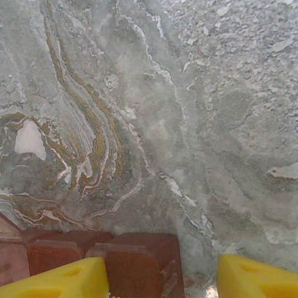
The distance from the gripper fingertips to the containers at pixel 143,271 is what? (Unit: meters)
0.008 meters

